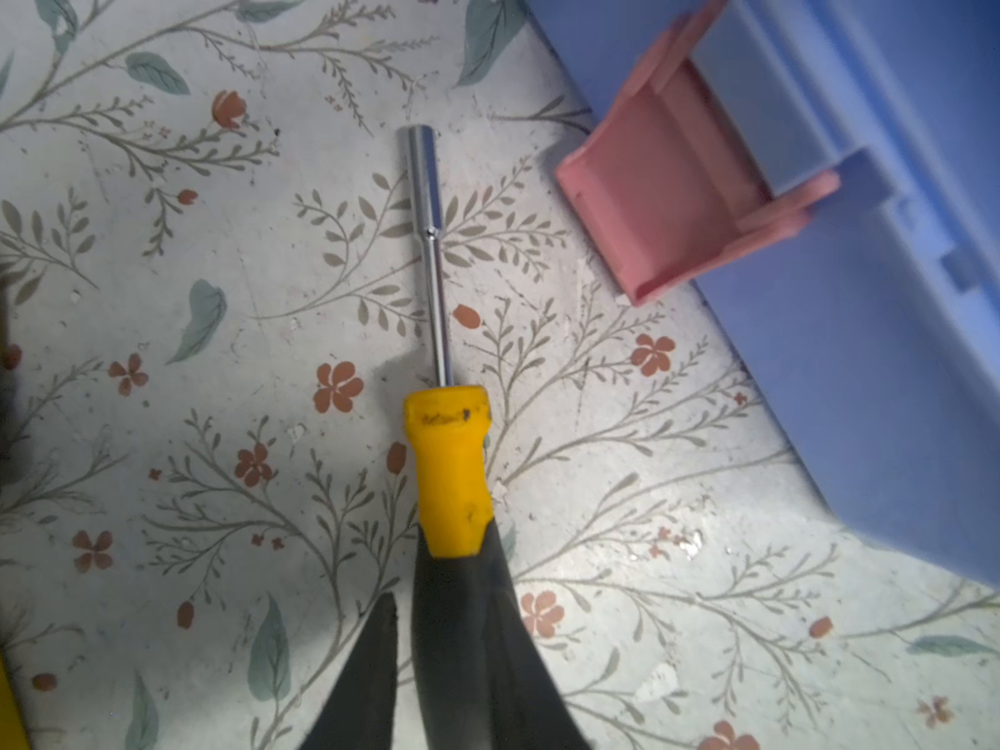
Which way should the gripper drift, right or left, to steer clear of the tool kit seen at (878, 390)?
left

Turning the photo upside down by spinning it 180 degrees, on which side would the tool kit seen at (878, 390) appear, right or left?
left

